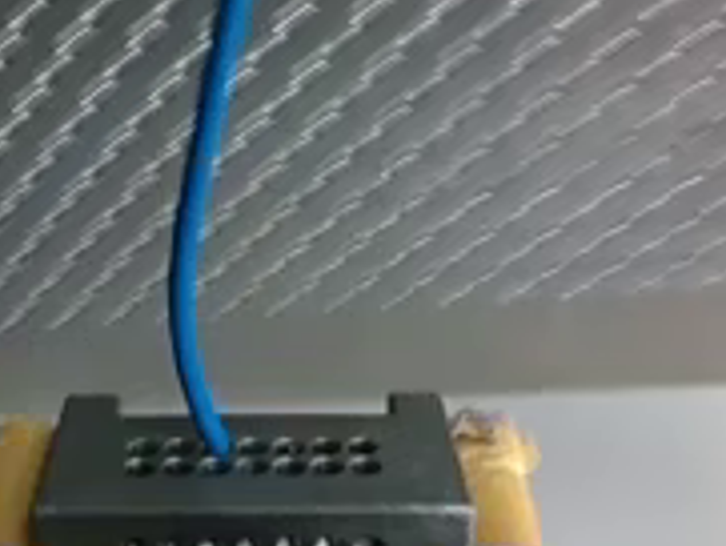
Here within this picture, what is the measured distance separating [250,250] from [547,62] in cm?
11.9

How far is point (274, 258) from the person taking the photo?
1.294 feet

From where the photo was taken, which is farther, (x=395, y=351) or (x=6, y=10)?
(x=395, y=351)

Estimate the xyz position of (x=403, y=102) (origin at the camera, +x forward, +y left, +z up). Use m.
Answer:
(0.338, -0.011, 0.047)

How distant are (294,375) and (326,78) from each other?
0.157 m

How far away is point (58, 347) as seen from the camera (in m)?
0.437

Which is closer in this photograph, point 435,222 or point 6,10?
point 6,10

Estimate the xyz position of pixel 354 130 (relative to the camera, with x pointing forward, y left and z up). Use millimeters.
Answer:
(346, 2, 41)

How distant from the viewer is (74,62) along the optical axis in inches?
12.71

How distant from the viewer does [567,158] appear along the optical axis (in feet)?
1.157

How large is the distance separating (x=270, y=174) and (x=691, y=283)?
13.7 centimetres

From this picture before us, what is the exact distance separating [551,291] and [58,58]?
181 millimetres

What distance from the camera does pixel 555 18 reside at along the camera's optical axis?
12.13 inches

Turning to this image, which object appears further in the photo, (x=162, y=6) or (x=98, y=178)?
(x=98, y=178)

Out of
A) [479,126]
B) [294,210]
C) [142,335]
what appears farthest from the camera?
[142,335]

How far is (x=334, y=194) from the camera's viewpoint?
36.8 centimetres

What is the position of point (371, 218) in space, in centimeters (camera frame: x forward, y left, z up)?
(37.8, -0.2, 1.7)

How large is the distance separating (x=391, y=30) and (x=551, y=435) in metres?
0.226

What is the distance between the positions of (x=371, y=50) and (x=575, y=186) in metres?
0.081

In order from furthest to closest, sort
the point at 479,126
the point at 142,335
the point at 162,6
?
the point at 142,335
the point at 479,126
the point at 162,6

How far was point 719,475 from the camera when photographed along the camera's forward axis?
20.12 inches

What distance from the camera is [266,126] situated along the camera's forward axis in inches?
13.56

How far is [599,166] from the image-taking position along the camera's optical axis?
0.355 meters
